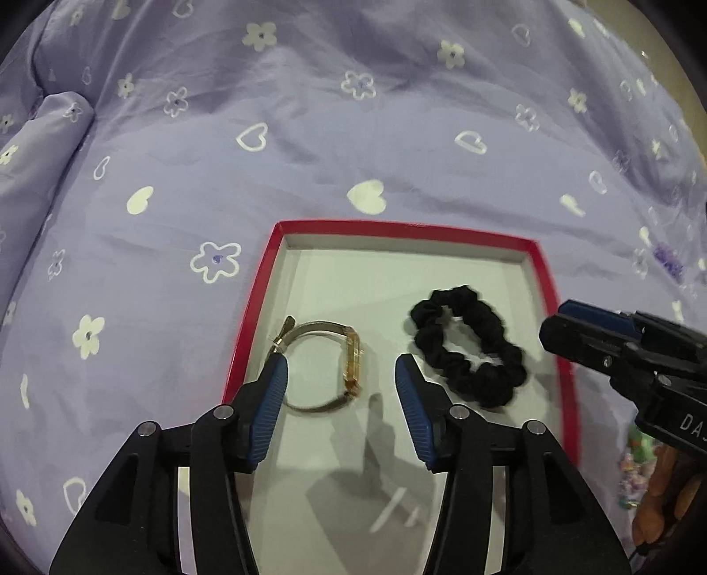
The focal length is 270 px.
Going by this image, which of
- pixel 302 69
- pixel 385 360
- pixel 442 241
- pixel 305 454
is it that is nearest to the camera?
pixel 305 454

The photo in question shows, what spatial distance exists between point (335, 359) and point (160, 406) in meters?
0.127

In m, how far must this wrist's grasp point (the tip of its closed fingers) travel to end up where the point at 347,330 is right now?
0.031

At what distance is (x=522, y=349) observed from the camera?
15.0 cm

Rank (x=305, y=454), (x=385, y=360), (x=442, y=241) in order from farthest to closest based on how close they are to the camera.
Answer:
(x=442, y=241) > (x=385, y=360) > (x=305, y=454)

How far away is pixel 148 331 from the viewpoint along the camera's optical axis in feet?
0.553

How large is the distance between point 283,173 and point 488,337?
224mm

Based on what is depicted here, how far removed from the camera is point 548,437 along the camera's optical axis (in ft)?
0.186

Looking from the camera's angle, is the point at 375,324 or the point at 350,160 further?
the point at 350,160

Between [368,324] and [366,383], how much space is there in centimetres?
4.0

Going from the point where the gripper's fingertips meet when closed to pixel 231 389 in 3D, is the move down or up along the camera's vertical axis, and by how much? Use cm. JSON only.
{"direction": "down", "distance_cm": 2.2}

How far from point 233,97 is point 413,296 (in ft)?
1.005

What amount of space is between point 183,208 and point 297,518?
267mm

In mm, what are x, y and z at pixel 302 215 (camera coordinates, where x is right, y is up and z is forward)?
(-34, 64, 226)

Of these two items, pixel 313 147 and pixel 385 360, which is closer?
pixel 385 360

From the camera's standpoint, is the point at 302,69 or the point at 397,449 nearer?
the point at 397,449

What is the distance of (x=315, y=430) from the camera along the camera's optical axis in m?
0.146

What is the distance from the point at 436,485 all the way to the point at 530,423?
0.094 m

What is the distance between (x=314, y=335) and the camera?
17.9cm

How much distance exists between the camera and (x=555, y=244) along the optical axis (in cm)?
20.4

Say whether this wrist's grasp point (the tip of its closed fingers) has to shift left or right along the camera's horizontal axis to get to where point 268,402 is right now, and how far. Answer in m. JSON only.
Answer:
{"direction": "left", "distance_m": 0.025}

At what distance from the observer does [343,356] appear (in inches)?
6.73

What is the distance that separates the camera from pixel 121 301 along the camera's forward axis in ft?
0.585

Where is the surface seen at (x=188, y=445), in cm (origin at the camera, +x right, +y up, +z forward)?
(-4.7, -4.8, 6.5)

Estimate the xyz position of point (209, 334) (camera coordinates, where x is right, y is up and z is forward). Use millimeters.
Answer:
(-91, -30, 172)

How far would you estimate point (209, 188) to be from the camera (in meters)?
0.232

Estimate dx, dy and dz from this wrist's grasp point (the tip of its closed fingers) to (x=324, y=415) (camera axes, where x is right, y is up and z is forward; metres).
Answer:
(-0.010, -0.039, 0.020)
